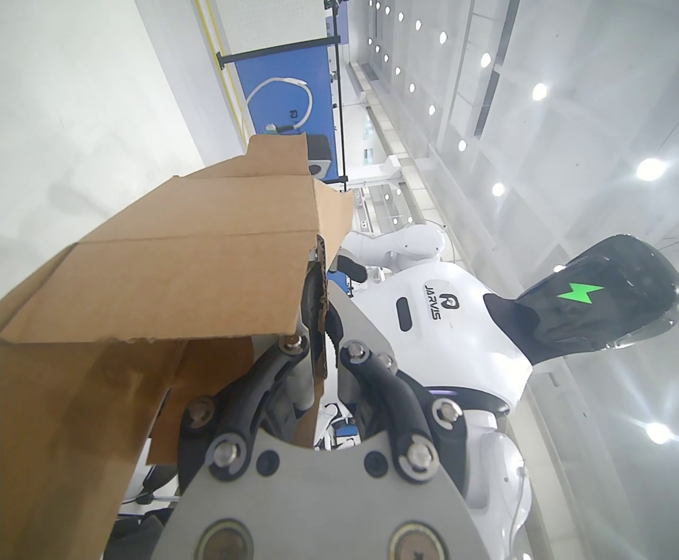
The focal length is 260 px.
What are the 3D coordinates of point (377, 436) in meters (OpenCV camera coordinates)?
(0.014, 0.039, 0.064)

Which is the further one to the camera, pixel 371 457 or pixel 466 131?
pixel 466 131

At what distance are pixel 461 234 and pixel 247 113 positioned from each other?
456.2cm

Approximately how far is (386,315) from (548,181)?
15.289ft

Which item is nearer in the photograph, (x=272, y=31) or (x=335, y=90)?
(x=272, y=31)

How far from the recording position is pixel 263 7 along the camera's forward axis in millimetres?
2033

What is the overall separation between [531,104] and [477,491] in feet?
17.121

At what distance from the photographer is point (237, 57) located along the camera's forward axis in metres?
2.323

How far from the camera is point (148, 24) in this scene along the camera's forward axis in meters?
1.380

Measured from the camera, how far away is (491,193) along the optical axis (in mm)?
4527

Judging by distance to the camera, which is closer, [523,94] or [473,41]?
[523,94]

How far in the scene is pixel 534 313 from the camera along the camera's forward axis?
0.457m

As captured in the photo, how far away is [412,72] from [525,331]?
728.8 centimetres

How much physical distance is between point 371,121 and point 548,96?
12.431ft

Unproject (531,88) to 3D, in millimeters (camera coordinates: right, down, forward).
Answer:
(3060, -2893, 3441)

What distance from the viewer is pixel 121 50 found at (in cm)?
38.9

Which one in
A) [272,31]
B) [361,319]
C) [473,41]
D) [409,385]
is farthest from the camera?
[473,41]

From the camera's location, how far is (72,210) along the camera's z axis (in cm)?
30.1

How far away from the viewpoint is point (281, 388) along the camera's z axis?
8.7 centimetres

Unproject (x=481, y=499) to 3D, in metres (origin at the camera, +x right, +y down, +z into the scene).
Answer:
(0.206, 0.281, 0.310)

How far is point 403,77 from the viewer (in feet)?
19.400

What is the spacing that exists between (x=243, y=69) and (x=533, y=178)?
14.025 ft

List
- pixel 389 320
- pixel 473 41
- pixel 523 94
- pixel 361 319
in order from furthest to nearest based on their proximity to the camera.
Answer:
pixel 473 41 → pixel 523 94 → pixel 389 320 → pixel 361 319
